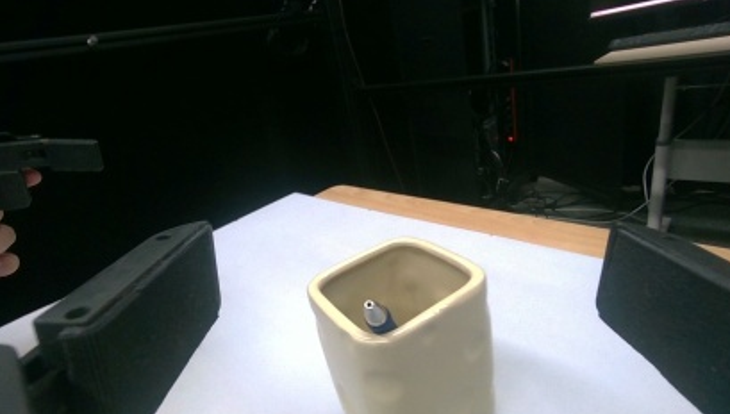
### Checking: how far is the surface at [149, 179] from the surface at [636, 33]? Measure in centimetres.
Roughly 178.9 cm.

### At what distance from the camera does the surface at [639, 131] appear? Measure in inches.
Looks like 60.5 in.

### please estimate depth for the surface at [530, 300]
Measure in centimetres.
The depth is 33.7 cm.

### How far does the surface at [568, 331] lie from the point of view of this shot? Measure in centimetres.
It's roughly 29.7 cm from the lens.

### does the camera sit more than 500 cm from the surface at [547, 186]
No

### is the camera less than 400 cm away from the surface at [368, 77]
Yes

